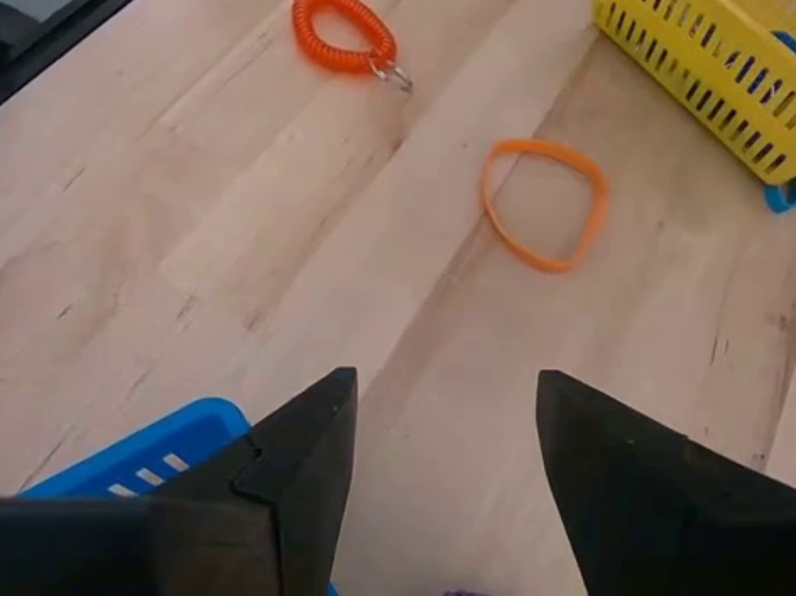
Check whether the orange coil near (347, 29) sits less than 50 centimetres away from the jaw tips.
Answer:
yep
